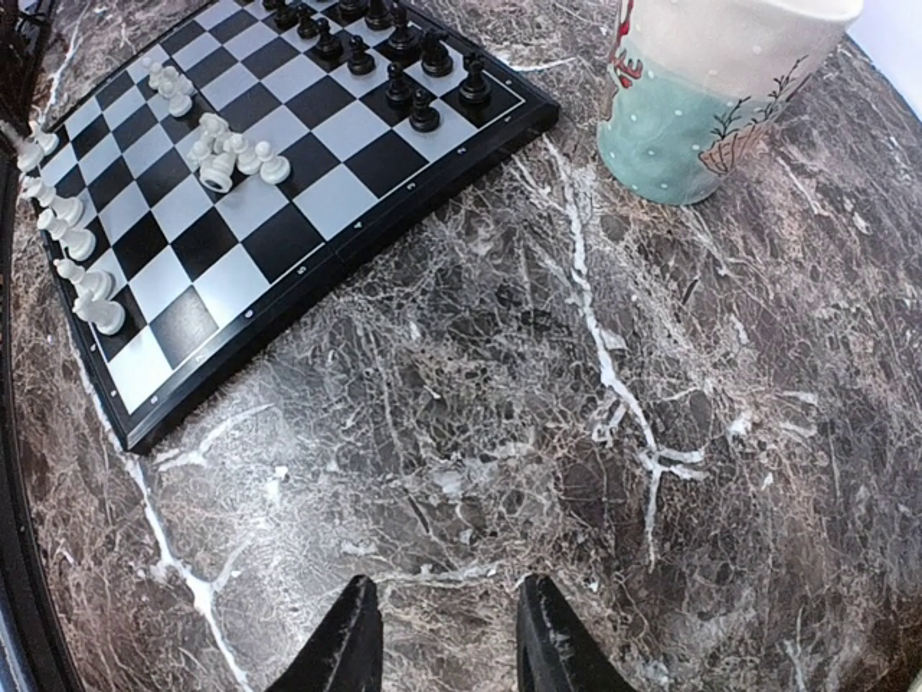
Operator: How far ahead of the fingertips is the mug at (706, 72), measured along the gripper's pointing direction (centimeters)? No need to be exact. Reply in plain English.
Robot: Ignoring sideways offset, the mug at (706, 72) is ahead of the fingertips along the tool axis by 11 centimeters.
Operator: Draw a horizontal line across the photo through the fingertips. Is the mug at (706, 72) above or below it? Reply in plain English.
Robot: In the photo, the mug at (706, 72) is above the fingertips.
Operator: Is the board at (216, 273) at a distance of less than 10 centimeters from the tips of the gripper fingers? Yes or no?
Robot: No.
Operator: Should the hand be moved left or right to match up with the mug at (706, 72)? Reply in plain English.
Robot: To line up with the mug at (706, 72), the gripper must shift right.
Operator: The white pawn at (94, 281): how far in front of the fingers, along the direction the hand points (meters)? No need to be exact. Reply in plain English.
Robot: Along the gripper's pointing direction, the white pawn at (94, 281) lies ahead of the fingertips by 0.15 meters.
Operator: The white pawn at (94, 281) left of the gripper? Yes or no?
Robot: Yes.
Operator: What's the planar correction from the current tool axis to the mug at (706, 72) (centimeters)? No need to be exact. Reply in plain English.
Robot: To line the gripper up with the mug at (706, 72) in its own frame, it should move 9 centimeters right and 11 centimeters up.
